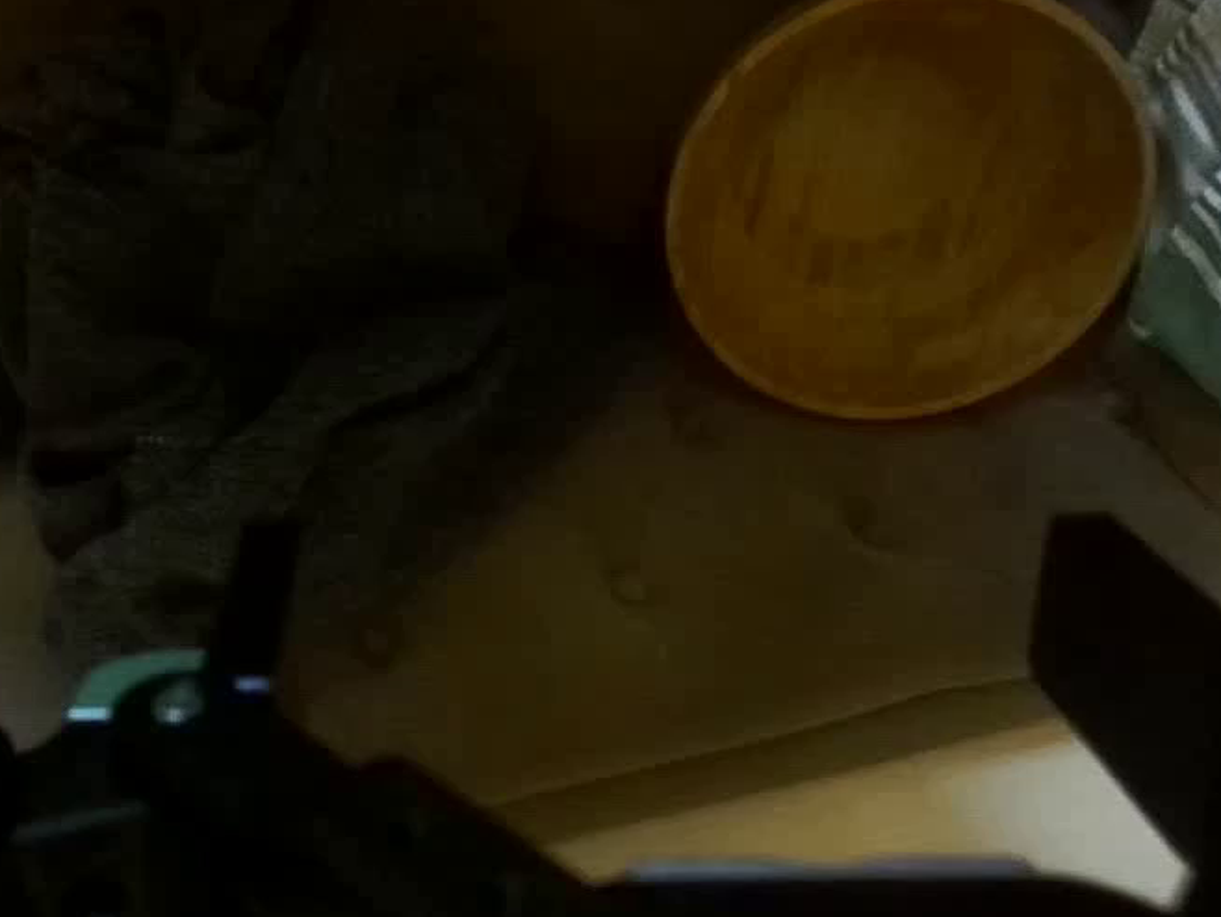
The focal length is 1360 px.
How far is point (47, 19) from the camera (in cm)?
80.1
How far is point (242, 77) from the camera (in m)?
0.807
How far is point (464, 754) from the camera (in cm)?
81.3
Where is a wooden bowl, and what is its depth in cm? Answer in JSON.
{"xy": [908, 203], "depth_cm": 85.4}
